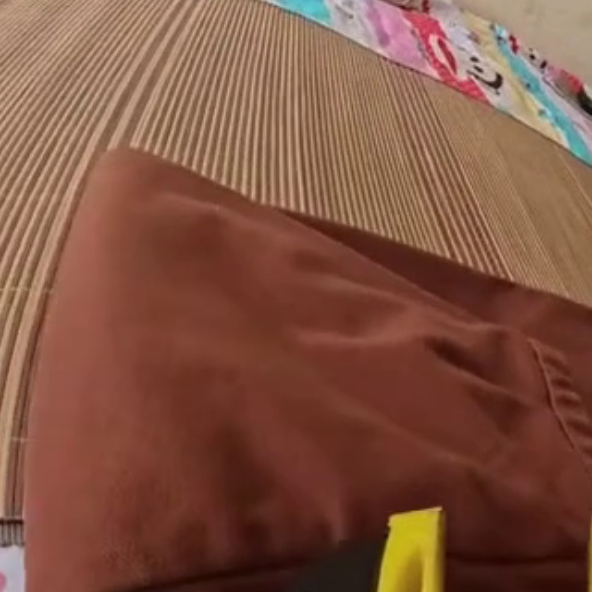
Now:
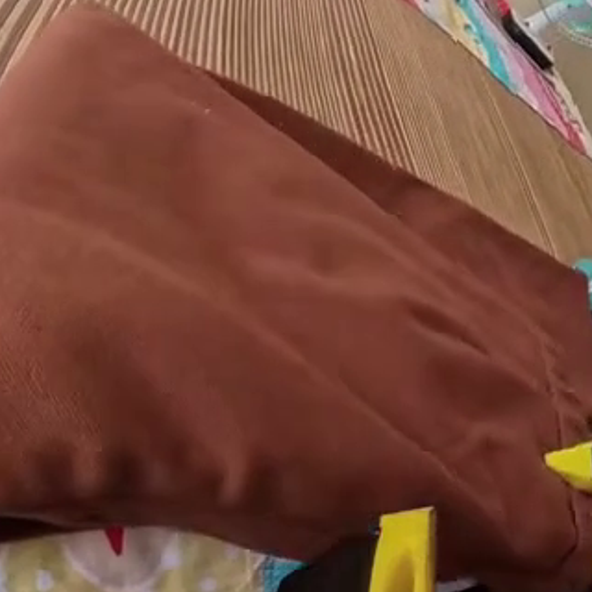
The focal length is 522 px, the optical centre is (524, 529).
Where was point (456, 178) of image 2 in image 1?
[546, 268]
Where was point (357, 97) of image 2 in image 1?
[441, 205]
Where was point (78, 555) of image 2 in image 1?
out of view
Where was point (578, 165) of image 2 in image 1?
out of view
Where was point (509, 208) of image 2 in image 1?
out of view
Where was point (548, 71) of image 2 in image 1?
out of view
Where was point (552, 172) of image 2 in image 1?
out of view
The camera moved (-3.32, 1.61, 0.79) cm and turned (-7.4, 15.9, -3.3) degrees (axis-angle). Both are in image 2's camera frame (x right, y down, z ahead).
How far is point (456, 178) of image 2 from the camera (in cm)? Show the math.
Match in image 1: (546, 268)
Lens distortion: too large to triangulate
Depth by eye ≈ 57.8 cm
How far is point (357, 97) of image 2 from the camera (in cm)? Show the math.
Match in image 1: (441, 205)
Lens distortion: too large to triangulate
Depth by eye ≈ 44.7 cm
